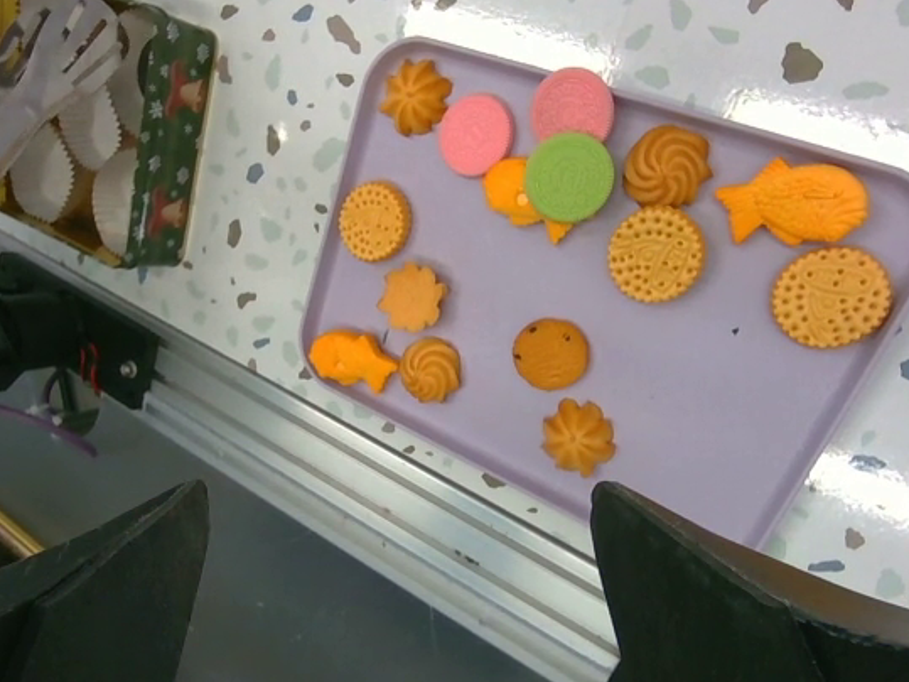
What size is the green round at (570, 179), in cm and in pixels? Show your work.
Actual size ~ 4.4 cm
Edges: (570, 132), (570, 221)
Size in pixels = 221 - 132 = 89 px
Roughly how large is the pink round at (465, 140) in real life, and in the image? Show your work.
Actual size ~ 4.4 cm
Edges: (443, 159), (506, 108)
Size in pixels = sqrt((506 - 443)**2 + (159 - 108)**2) = 81 px
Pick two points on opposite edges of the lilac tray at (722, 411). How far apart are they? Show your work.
Actual size ~ 30.9 cm
Edges: (329, 226), (863, 379)
Size in pixels = sqrt((863 - 329)**2 + (379 - 226)**2) = 555 px
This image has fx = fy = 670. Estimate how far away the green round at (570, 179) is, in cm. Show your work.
Distance = focal length * actual size / size in pixels = 670 * 4.4 / 89 = 33.1 cm
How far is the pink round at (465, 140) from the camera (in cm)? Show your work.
Distance = focal length * actual size / size in pixels = 670 * 4.4 / 81 = 36.4 cm
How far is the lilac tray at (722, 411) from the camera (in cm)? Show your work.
Distance = focal length * actual size / size in pixels = 670 * 30.9 / 555 = 37.3 cm
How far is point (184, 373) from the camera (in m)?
0.53
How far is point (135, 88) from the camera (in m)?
0.44
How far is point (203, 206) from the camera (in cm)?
48.4
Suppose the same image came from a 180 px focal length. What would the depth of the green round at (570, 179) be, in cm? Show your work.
Distance = focal length * actual size / size in pixels = 180 * 4.4 / 89 = 8.9 cm
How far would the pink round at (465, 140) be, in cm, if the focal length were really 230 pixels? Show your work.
Distance = focal length * actual size / size in pixels = 230 * 4.4 / 81 = 12.5 cm
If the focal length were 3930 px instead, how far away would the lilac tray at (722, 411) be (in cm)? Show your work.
Distance = focal length * actual size / size in pixels = 3930 * 30.9 / 555 = 218.8 cm
